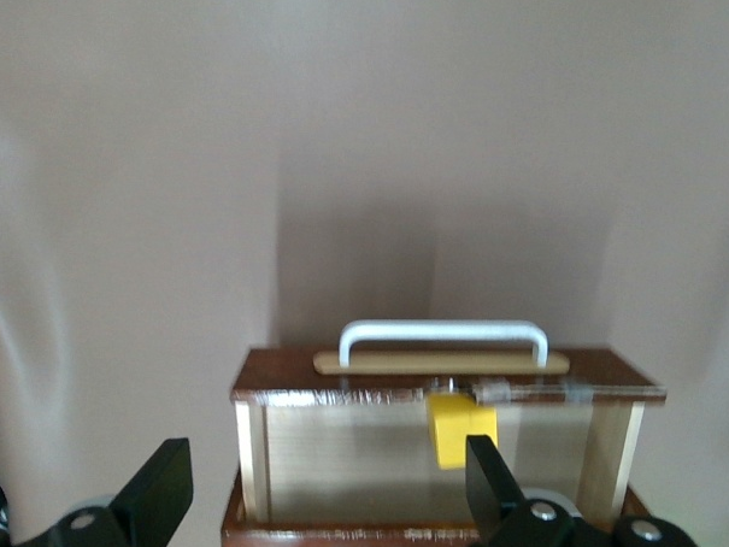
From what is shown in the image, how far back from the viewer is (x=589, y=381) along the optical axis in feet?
1.15

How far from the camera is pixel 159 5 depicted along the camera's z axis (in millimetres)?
406

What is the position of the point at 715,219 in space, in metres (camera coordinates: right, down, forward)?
(0.375, -0.057, 0.497)

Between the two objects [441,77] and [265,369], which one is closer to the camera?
[265,369]

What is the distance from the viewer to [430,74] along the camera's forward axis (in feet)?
1.43

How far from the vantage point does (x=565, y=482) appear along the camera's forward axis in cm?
44.6

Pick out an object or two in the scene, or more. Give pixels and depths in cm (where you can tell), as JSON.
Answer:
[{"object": "drawer", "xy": [357, 459], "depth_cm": 42.6}, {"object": "handle", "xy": [441, 335], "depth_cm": 35.6}, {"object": "block", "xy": [459, 428]}]

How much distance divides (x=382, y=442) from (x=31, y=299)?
39.6 centimetres

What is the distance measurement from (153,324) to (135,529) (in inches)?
16.78

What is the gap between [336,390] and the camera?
332 millimetres

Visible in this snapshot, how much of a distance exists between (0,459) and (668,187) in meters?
0.82

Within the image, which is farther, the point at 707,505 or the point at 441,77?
the point at 707,505

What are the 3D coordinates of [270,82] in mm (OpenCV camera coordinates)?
(-87, -177, 431)

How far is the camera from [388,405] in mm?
410

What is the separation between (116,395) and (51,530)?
1.599ft

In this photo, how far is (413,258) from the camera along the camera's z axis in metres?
0.49

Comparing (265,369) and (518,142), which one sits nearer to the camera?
(265,369)

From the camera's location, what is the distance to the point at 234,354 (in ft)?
1.70
